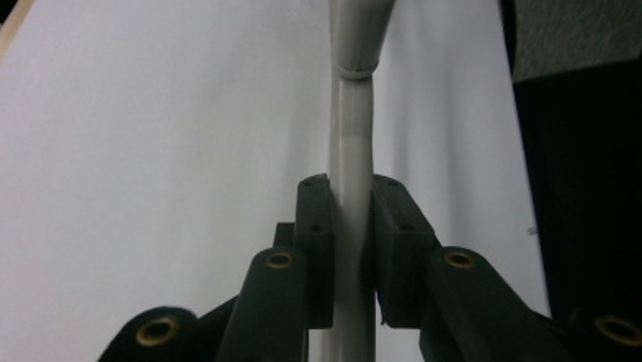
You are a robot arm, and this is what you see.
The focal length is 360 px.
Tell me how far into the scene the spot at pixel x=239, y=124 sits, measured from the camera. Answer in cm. Approx. 24.8 cm.
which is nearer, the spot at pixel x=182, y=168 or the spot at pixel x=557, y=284 The spot at pixel x=557, y=284.
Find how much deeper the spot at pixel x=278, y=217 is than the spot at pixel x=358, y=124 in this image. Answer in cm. Approx. 12.1 cm.
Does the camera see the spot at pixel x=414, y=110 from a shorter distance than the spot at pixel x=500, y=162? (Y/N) N.
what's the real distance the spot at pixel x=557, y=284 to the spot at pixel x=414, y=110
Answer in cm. Approx. 11.6 cm.
